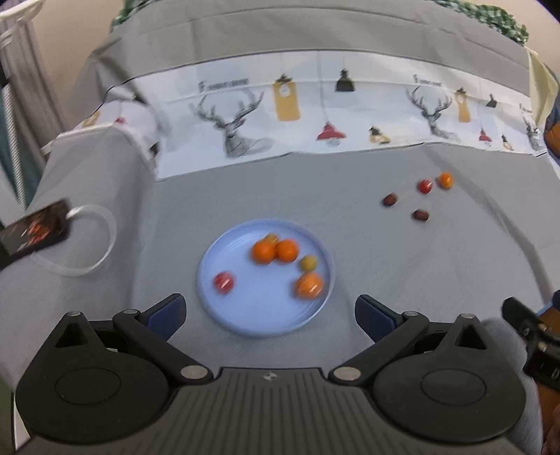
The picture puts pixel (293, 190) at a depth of 20.5 inches.
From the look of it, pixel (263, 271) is 15.9 inches from the camera.
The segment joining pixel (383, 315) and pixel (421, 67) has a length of 32.2 inches.
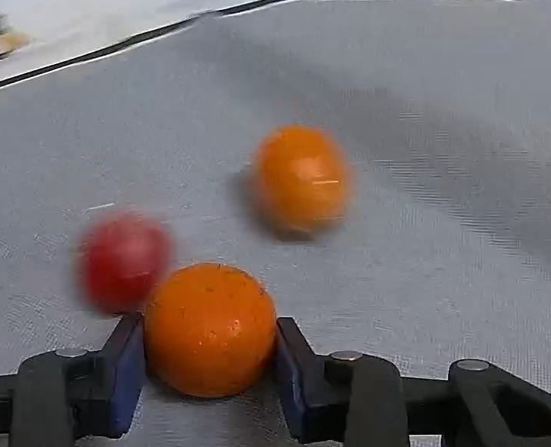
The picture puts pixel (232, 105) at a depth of 10.2 inches.
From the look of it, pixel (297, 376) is 4.3 inches from the camera.
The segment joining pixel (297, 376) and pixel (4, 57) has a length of 10.5 inches.
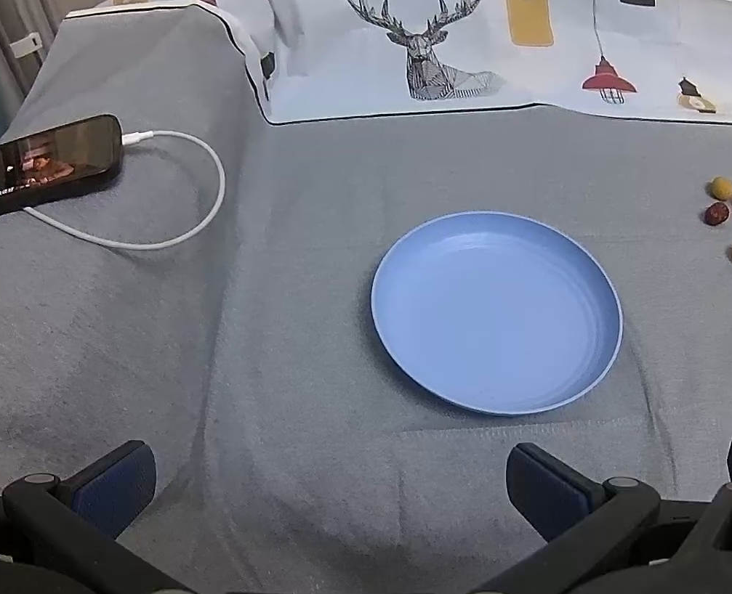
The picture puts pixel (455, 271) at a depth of 17.8 inches.
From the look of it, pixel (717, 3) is 23.0 inches from the camera.
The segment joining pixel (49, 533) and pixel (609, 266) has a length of 18.7 inches.
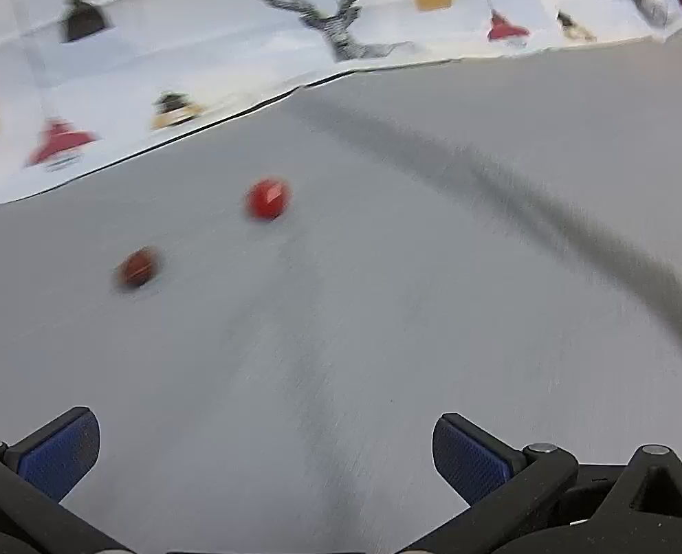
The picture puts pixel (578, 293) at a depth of 12.4 inches.
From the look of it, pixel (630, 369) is 10.7 inches from the camera.
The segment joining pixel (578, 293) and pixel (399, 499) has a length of 7.1 inches.
